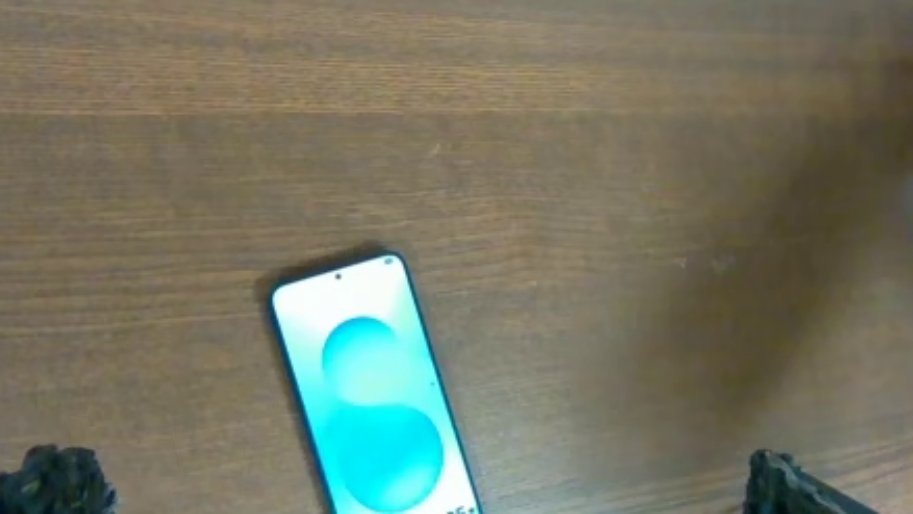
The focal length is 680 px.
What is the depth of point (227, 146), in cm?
35.0
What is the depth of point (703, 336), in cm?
44.7
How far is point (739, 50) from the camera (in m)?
0.497
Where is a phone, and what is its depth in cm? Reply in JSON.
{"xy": [364, 375], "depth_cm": 35.0}
